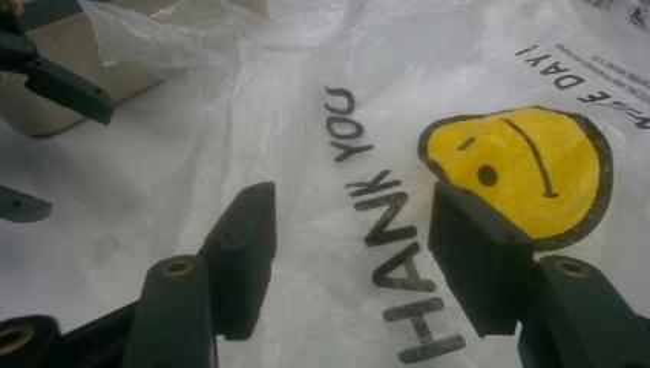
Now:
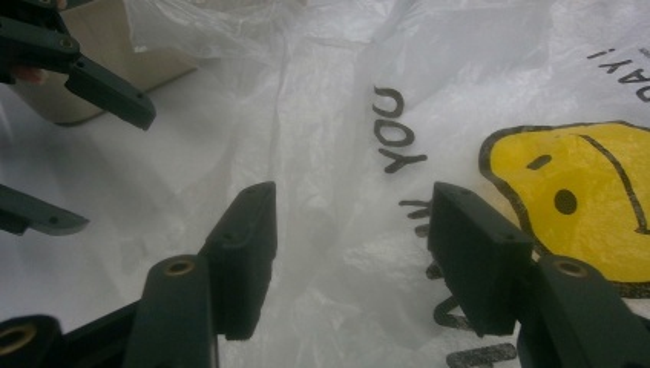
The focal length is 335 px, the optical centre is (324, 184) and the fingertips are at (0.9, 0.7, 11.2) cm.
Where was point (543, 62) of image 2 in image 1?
[479, 59]
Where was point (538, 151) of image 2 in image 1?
[468, 135]
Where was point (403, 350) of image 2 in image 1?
[346, 309]
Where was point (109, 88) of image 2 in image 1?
[67, 84]
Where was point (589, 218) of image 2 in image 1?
[507, 188]
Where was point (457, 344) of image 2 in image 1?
[393, 301]
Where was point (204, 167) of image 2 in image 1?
[171, 167]
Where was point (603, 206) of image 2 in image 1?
[518, 177]
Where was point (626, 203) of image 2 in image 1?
[537, 173]
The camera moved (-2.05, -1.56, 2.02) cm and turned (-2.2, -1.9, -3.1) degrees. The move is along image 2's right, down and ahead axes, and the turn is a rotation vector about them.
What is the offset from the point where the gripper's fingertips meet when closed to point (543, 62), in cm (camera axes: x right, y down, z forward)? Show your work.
In image 1: (479, 59)
Lens distortion: small
With the camera's turn undone = (479, 59) rotated by (2.2, 1.9, 3.1) degrees = (502, 51)
Disparity in x = 502 - 543 = -41 px
Pixels from centre = 502 - 324 = 178 px
Depth = (focal length * move right - pixels from centre * move ahead) / disparity = (335 * (-2.05) - 178 * 2.02) / (-41) = (-686.75 - 359.56) / (-41) = -1046.31 / (-41) = 25.5 cm
Right of the camera ≈ 16.8 cm
Down from the camera ≈ -9.5 cm
Offset = (right, down, depth) - fingertips = (16.8, -9.5, 25.5) - (0.9, 0.7, 11.2) = (15.9, -10.2, 14.3) cm
Between the fingers? no
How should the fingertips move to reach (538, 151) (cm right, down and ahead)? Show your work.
In image 1: (468, 135)
Lens distortion: small
With the camera's turn undone = (468, 135) rotated by (2.2, 1.9, 3.1) degrees = (485, 129)
Disparity in x = 485 - 538 = -53 px
Pixels from centre = 485 - 324 = 161 px
Depth = (focal length * move right - pixels from centre * move ahead) / disparity = (335 * (-2.05) - 161 * 2.02) / (-53) = (-686.75 - 325.22) / (-53) = -1011.97 / (-53) = 19.1 cm
Right of the camera = (x - centre x) * depth / focal length = (538 - 324) * 19.1 / 335 = 12.2 cm
Down from the camera = (y - centre y) * depth / focal length = (151 - 184) * 19.1 / 335 = -1.9 cm
Offset = (right, down, depth) - fingertips = (12.2, -1.9, 19.1) - (0.9, 0.7, 11.2) = (11.3, -2.6, 7.9) cm
Between the fingers? no
